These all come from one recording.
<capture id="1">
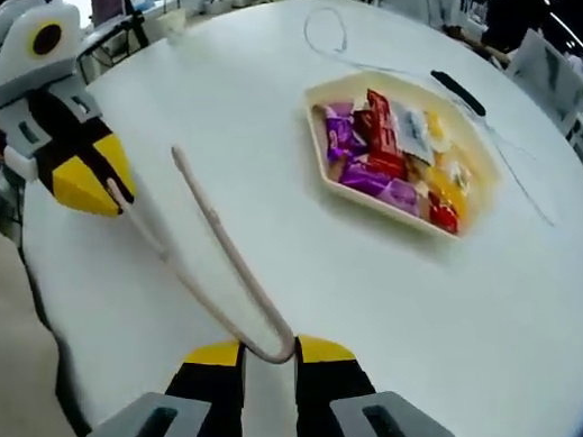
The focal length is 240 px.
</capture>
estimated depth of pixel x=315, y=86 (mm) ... 216
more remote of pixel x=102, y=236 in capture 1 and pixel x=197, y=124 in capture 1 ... pixel x=197, y=124 in capture 1
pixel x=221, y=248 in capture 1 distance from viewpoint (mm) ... 178
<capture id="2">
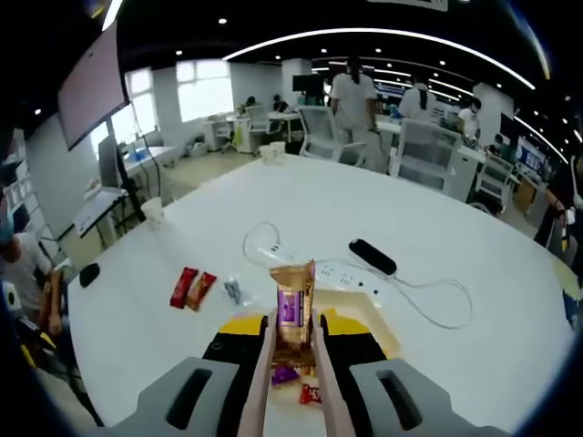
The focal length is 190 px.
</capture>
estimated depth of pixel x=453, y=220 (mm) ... 481
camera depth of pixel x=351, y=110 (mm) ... 1578
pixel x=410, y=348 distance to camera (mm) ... 224
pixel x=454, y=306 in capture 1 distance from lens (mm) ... 152
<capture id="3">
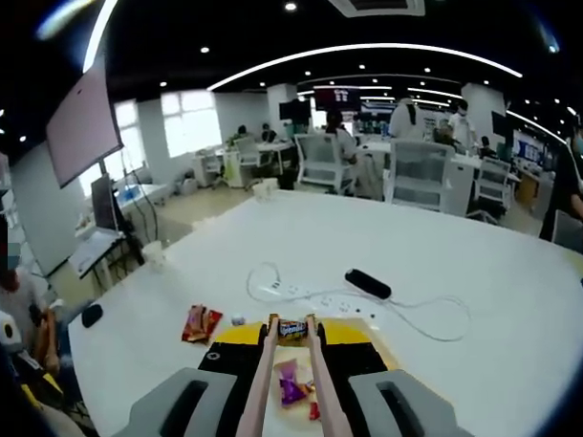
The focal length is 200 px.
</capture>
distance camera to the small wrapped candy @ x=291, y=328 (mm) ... 105
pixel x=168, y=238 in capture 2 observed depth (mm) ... 466
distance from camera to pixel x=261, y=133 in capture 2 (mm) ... 3376
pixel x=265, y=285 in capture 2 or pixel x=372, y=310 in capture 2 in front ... pixel x=372, y=310 in capture 2
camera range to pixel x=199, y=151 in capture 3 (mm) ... 4309
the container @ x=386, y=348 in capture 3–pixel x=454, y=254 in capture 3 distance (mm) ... 402
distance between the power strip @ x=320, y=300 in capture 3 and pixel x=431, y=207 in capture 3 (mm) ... 1348
